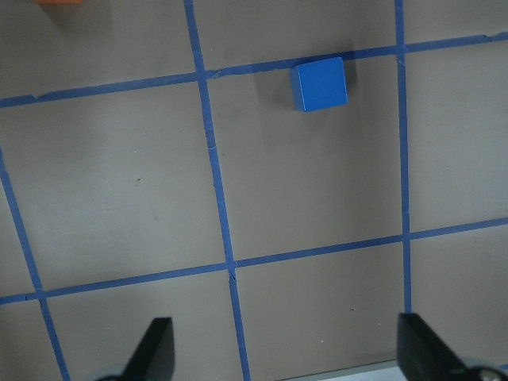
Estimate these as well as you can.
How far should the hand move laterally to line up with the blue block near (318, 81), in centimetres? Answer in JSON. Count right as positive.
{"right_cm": 5.3}
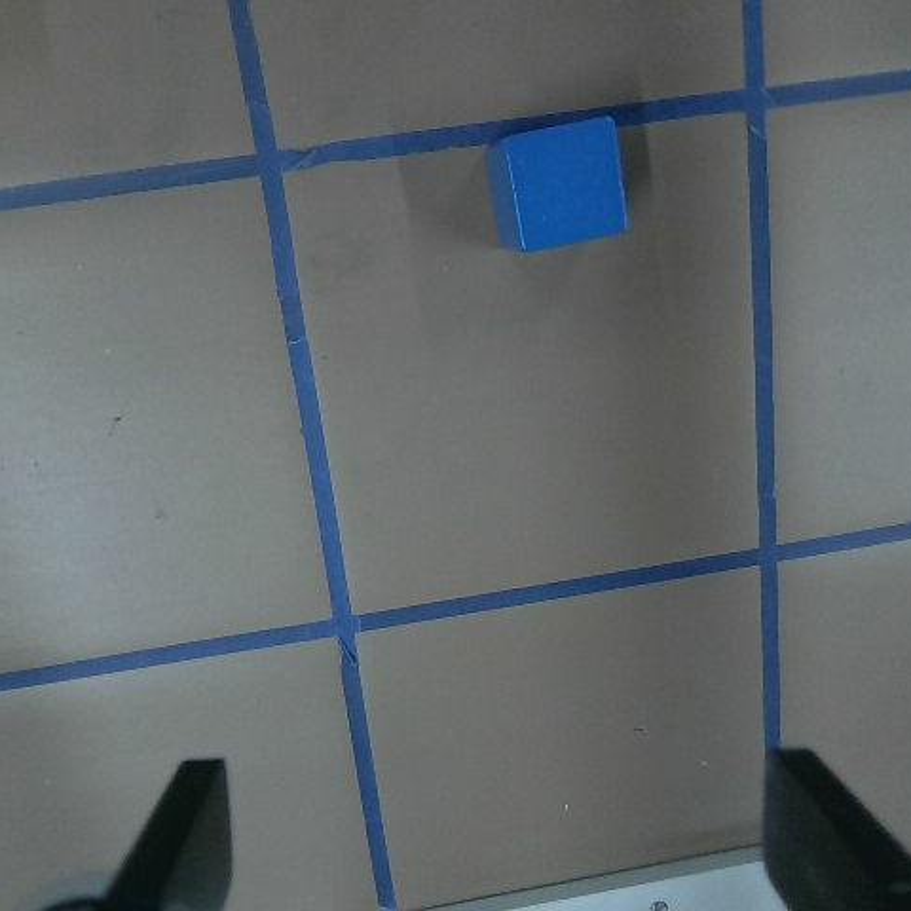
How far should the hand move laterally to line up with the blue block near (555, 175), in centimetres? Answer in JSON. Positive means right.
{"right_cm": 4.3}
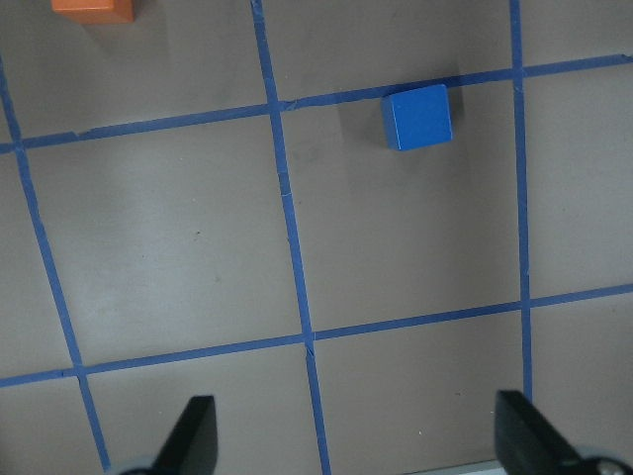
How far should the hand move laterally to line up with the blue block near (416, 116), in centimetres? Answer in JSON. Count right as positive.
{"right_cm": 7.2}
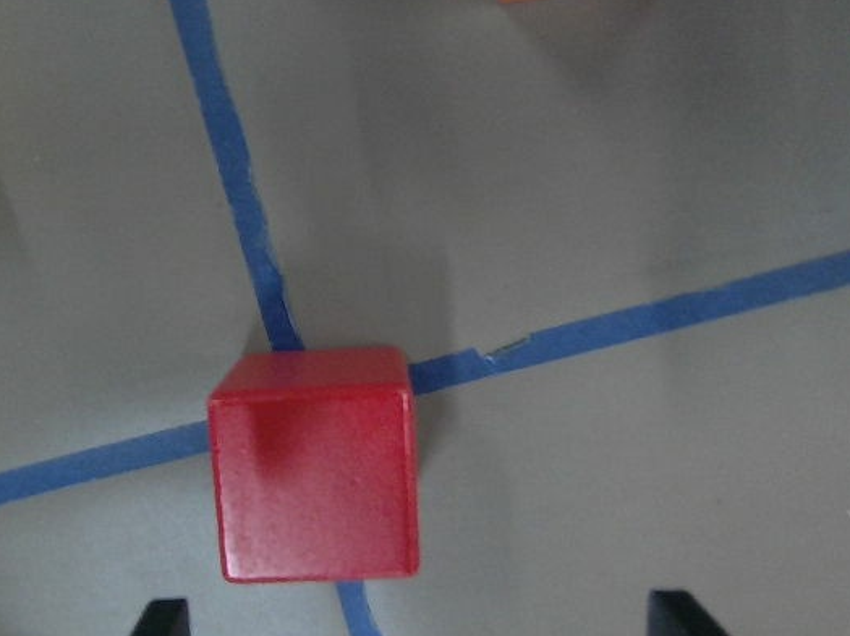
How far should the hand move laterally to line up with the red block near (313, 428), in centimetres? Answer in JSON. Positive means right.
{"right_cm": -2.3}
